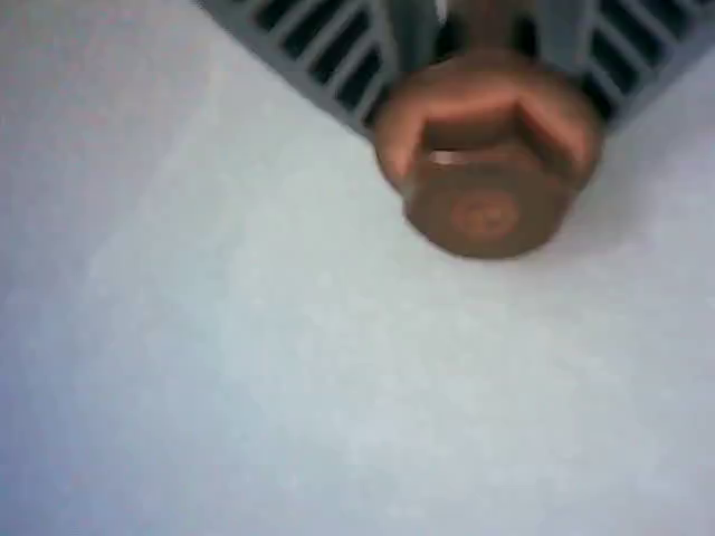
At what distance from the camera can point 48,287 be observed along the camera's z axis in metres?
0.129

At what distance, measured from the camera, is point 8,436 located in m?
0.143

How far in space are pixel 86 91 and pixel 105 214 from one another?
0.029 meters

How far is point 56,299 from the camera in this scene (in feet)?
0.430

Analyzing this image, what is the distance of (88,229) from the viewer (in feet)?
0.413

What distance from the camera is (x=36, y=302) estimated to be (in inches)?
5.11

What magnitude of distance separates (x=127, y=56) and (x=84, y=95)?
13 millimetres

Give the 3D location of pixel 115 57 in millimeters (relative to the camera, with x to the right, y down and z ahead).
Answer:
(-53, -47, 112)

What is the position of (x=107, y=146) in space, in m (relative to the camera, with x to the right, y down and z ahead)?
(-0.059, -0.029, 0.119)

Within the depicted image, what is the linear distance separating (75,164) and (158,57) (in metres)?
0.032

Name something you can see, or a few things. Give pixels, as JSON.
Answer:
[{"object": "copper bolt", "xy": [486, 168]}]

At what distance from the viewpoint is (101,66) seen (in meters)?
0.112

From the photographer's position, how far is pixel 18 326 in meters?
0.131

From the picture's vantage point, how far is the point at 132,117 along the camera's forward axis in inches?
4.65
